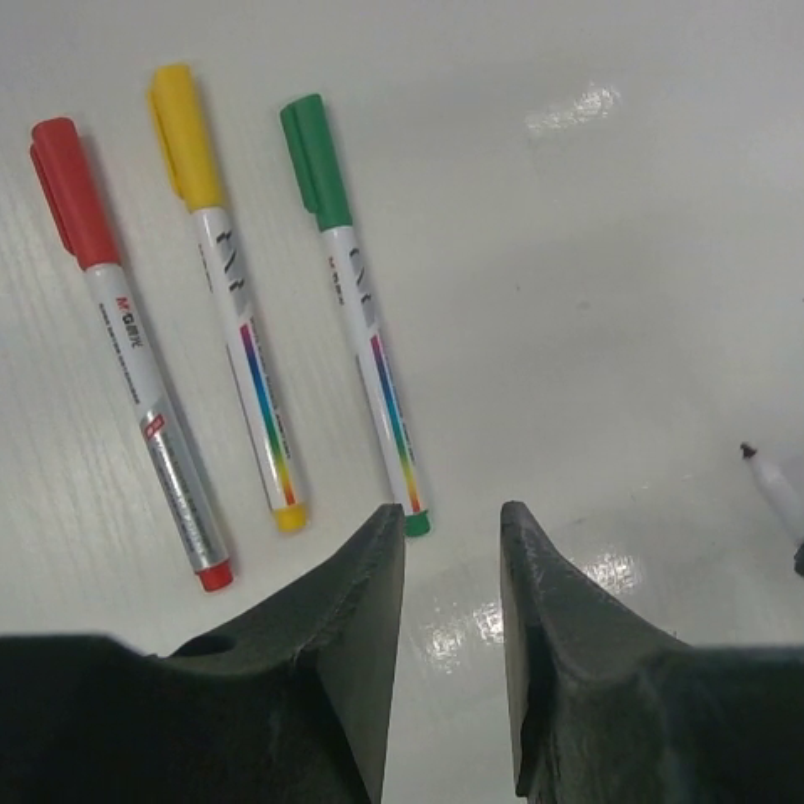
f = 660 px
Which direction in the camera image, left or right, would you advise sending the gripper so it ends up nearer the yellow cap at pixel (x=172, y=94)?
left
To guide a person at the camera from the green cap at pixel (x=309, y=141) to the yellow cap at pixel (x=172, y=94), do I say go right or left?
left
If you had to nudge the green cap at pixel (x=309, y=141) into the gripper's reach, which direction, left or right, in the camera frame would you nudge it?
right
